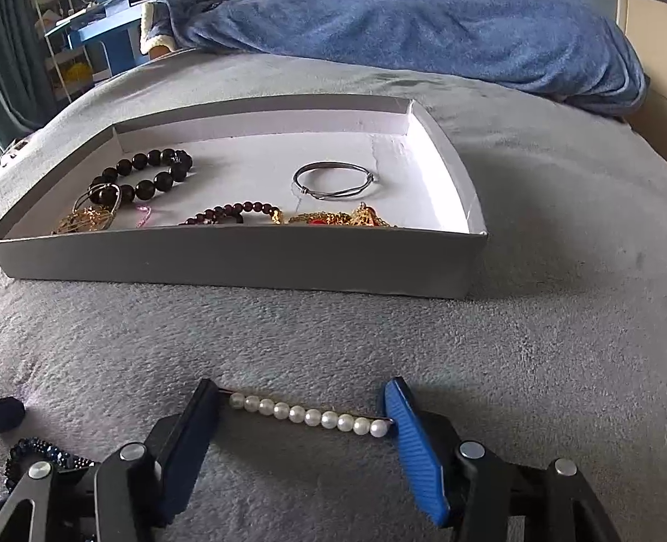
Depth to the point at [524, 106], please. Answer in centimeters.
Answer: The depth is 46.5 cm.
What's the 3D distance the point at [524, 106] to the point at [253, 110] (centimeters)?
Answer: Roughly 47.4 cm in a straight line.
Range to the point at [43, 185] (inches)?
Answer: Roughly 7.4 in.
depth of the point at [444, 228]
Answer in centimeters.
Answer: The point at [444, 228] sits about 17.6 cm away.
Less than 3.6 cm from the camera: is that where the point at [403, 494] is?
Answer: no
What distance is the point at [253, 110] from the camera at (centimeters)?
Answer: Roughly 26.5 cm.
